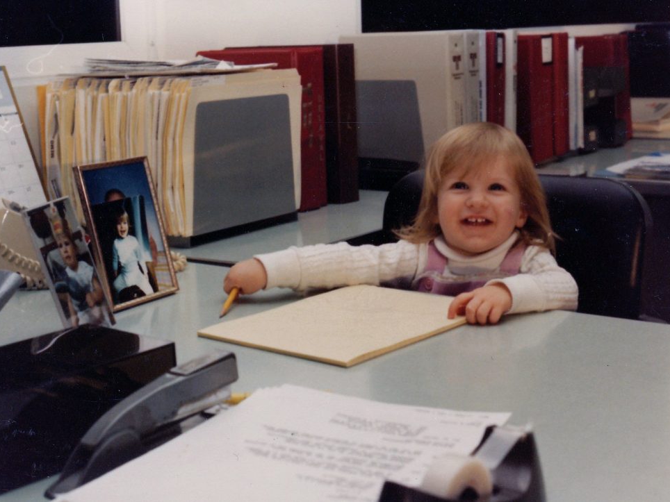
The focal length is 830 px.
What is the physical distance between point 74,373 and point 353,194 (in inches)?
54.7

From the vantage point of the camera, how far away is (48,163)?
5.70 ft

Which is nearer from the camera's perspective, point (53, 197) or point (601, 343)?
point (601, 343)

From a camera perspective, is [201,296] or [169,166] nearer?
[201,296]

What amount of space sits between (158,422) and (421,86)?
168 centimetres

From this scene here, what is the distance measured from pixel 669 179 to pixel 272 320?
146 cm

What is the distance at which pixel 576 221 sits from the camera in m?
1.43

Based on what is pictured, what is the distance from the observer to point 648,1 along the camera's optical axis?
11.9 feet

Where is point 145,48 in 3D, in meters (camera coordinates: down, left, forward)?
(-0.52, 0.49, 2.14)

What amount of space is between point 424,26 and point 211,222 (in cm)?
137

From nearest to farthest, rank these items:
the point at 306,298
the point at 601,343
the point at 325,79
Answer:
the point at 601,343
the point at 306,298
the point at 325,79

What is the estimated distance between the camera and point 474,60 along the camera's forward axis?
2299 mm

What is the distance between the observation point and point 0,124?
1.63 metres

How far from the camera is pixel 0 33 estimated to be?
5.72ft

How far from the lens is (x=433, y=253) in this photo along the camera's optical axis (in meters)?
1.50

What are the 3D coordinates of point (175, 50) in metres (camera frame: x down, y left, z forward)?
(-0.54, 0.43, 2.20)

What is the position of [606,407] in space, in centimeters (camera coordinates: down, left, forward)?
(16, -27, 84)

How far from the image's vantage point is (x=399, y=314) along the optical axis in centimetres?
116

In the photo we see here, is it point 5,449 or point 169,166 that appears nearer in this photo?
point 5,449

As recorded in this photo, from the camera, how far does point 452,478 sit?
49cm

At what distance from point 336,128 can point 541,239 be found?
767 mm

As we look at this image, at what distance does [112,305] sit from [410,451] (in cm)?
70

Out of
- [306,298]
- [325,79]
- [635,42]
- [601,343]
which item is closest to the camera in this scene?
[601,343]
